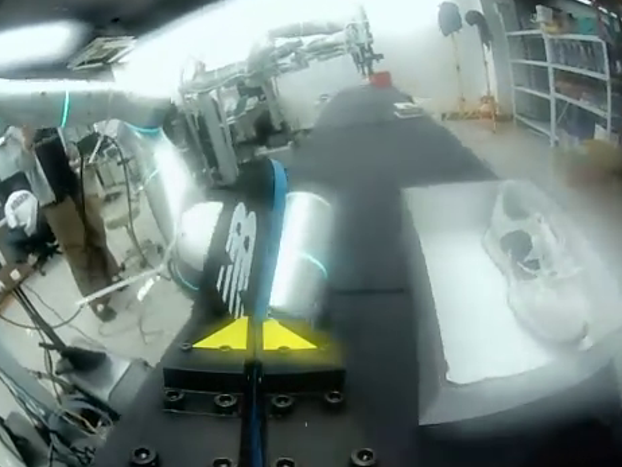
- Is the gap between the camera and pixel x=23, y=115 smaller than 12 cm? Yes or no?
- no
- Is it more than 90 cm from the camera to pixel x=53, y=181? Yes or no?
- yes
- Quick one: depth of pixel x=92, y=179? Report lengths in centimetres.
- approx. 350.8 cm
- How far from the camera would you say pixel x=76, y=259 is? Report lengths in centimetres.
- approx. 145.3 cm
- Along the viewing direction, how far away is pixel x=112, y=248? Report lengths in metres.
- approx. 2.235 m
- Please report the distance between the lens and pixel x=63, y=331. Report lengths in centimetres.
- approx. 140.4 cm
